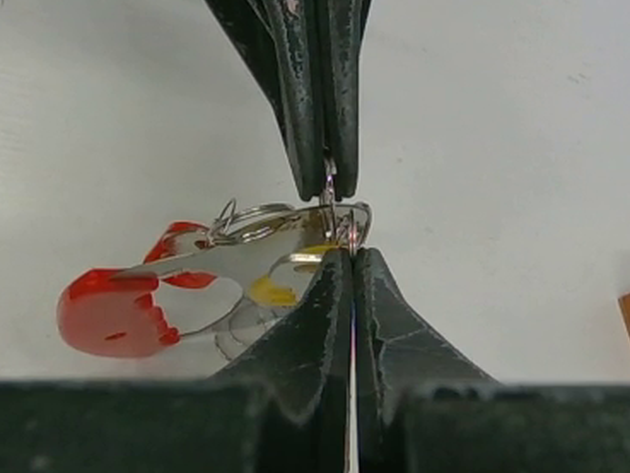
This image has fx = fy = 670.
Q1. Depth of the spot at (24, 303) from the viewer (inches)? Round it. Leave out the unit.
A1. 10

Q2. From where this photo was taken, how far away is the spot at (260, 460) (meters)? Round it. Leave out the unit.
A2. 0.04

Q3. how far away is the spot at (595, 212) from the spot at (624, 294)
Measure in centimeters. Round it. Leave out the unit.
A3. 6

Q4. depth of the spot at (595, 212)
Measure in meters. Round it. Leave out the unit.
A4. 0.44

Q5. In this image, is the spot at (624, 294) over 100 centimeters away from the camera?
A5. No

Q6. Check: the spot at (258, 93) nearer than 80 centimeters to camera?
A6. Yes

